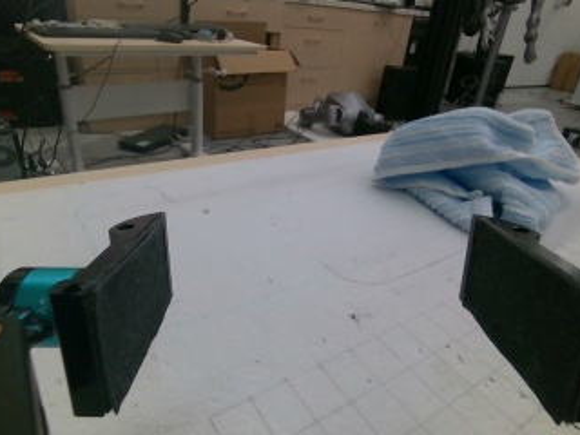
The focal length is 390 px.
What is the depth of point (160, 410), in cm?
16.6
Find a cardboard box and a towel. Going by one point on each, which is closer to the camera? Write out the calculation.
Cardboard box: pixel (571, 62), depth: about 436.5 cm
Towel: pixel (475, 158), depth: about 34.3 cm
Comparison: 34.3 < 436.5
Answer: towel
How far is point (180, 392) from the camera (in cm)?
17.4
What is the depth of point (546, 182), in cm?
36.7
